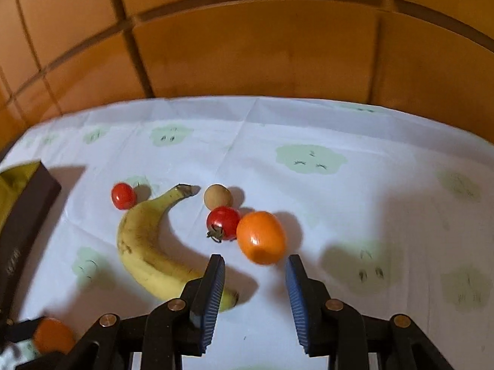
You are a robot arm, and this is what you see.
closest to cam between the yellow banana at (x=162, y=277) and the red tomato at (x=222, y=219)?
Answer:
the yellow banana
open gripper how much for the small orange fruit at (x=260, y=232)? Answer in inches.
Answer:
approx. 1.3 inches
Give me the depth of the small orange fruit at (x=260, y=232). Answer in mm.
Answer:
approx. 155 millimetres
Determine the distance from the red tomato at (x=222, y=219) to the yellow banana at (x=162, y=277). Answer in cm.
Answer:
approx. 6.2 centimetres
